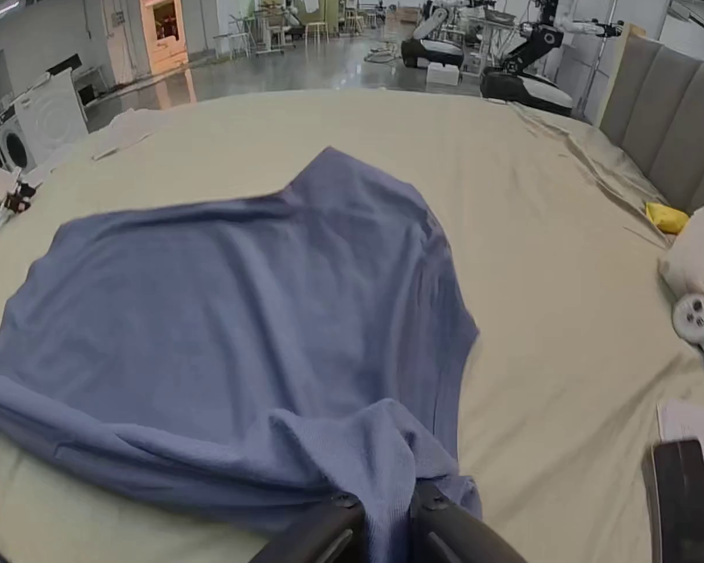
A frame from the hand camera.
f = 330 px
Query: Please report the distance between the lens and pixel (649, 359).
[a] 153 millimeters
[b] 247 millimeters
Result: [b]
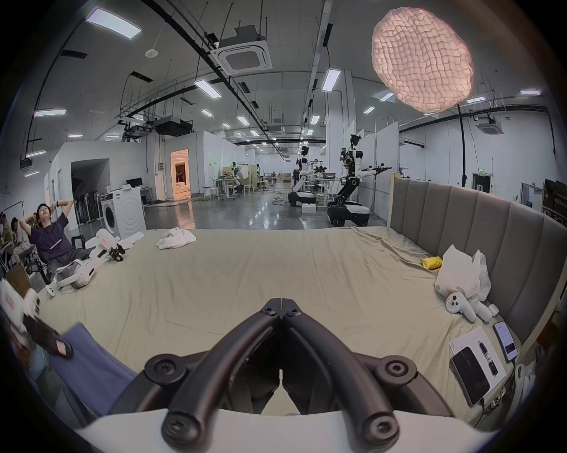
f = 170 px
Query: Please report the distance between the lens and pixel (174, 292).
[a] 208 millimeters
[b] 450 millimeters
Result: [b]
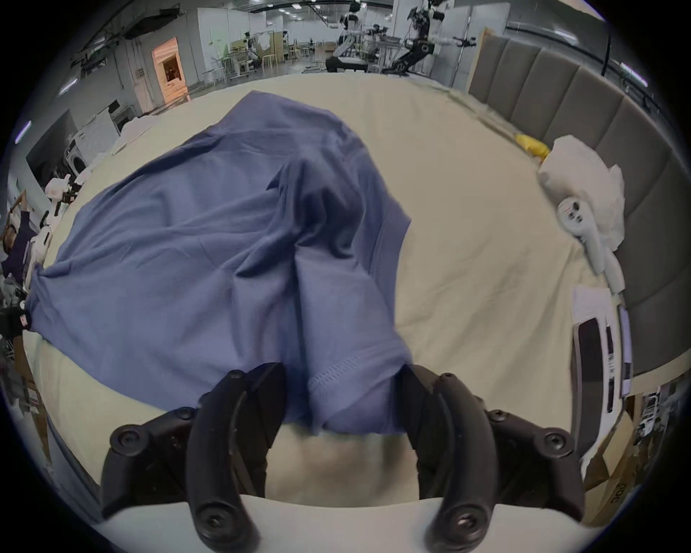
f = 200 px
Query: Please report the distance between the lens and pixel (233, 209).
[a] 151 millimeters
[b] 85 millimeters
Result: [a]
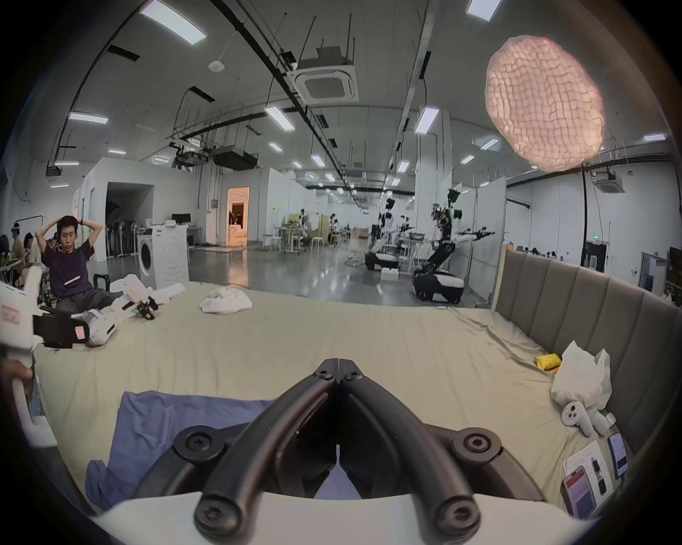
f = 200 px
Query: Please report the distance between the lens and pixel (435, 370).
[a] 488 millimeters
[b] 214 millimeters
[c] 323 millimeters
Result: [a]
